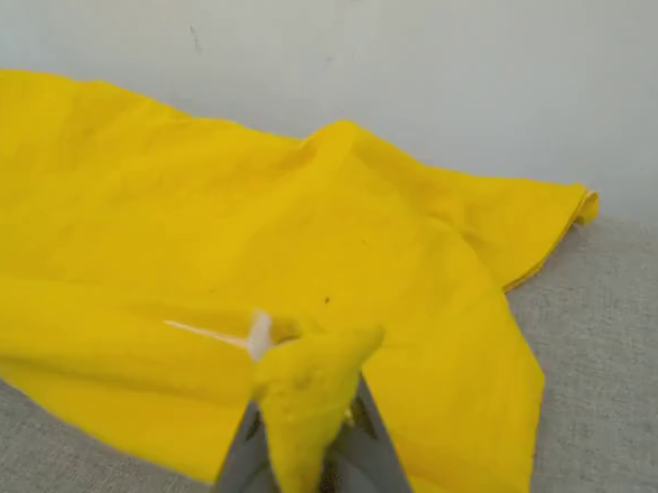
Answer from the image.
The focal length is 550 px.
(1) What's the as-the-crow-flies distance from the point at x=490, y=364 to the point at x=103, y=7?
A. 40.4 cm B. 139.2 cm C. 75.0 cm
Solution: A
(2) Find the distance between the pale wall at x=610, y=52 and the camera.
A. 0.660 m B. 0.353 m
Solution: B
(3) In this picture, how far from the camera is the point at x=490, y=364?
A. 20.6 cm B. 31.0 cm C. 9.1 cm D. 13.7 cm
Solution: A
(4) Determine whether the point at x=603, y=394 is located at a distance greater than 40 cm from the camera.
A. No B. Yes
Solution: A
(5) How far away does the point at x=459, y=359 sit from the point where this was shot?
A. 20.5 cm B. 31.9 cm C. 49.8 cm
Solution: A
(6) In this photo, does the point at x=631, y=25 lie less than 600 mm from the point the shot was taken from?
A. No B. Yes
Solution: B
